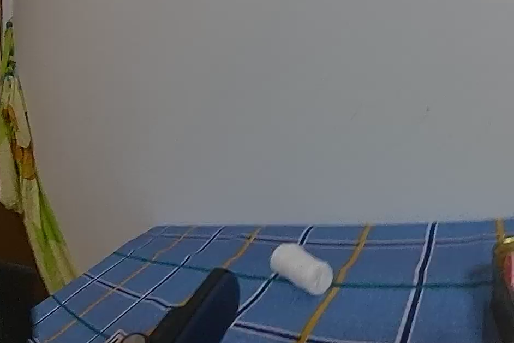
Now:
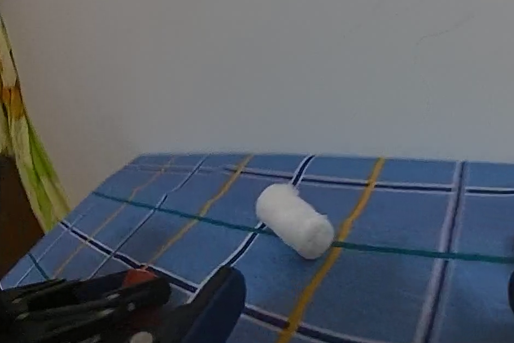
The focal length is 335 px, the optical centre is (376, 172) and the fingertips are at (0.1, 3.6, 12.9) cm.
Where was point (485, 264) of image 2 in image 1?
[449, 289]
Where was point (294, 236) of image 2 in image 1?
[302, 279]
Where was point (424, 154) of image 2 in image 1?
[402, 219]
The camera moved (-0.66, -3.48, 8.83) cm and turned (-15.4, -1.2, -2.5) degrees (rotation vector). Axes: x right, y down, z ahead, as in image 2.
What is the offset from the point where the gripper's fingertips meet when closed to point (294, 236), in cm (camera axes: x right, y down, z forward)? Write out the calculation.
In image 1: (302, 279)
Lens distortion: too large to triangulate
Estimated depth ~ 24.2 cm
Right of the camera ~ -6.1 cm
Down from the camera ~ 4.8 cm
From the fingertips = (right, down, depth) - fingertips = (-6.1, 4.8, 24.2) - (0.1, 3.6, 12.9) = (-6.2, 1.2, 11.3) cm
Between the fingers? no
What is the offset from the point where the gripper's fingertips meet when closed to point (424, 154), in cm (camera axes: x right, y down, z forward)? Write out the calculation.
In image 1: (402, 219)
Lens distortion: small
Without the rotation = (402, 219) rotated by (15.4, 1.2, 2.5) degrees = (409, 130)
Parallax in y = 130 - 154 = -24 px
Pixels from centre = 130 - 172 = -42 px
Depth = (focal length * move down - pixels from centre * move ahead) / parallax = (335 * (-3.48) - (-42) * 8.83) / (-24) = (-1165.8 - (-370.86)) / (-24) = -794.94 / (-24) = 33.1 cm
Right of the camera = (x - centre x) * depth / focal length = (424 - 376) * 33.1 / 335 = 4.7 cm
Down from the camera = (y - centre y) * depth / focal length = (154 - 172) * 33.1 / 335 = -1.8 cm
From the fingertips = (right, down, depth) - fingertips = (4.7, -1.8, 33.1) - (0.1, 3.6, 12.9) = (4.6, -5.4, 20.2) cm
Between the fingers? no
